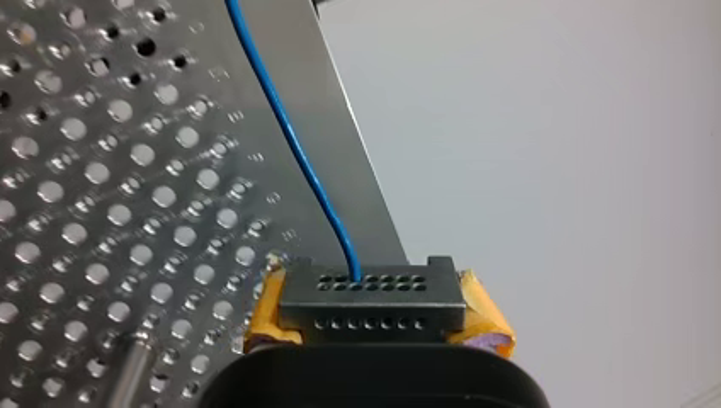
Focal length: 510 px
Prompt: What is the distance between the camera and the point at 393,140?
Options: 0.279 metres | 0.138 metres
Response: 0.279 metres

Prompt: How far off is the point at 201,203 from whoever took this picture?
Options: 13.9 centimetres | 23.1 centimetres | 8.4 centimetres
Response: 23.1 centimetres

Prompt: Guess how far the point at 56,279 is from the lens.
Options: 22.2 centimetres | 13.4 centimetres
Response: 22.2 centimetres

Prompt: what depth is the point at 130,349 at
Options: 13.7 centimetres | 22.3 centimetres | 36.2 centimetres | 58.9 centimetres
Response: 22.3 centimetres

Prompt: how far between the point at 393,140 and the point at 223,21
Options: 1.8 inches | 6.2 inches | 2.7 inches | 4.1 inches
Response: 4.1 inches

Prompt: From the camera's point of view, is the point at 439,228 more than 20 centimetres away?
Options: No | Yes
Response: Yes

